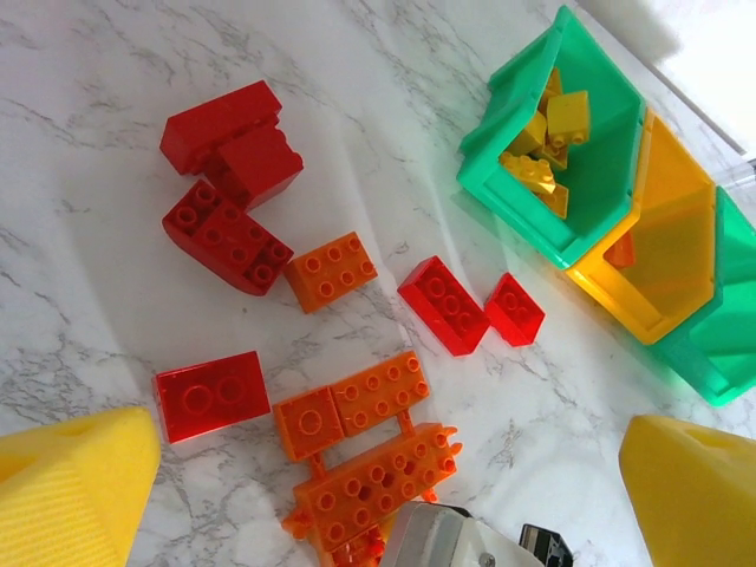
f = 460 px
How far from the tips of my gripper is the red studded block located at (434, 294)? Measure in metres.
About 0.214m
How much reach is still needed along the approach axis to get level with the yellow-orange bin located at (655, 294)? Measure in metres.
About 0.302m
What's the straight-line gap from fingertip to the orange brick located at (328, 272)? Measure in metres.
About 0.179m
The yellow-orange bin located at (655, 294) sits on which side of the fingers, left or right?
Right
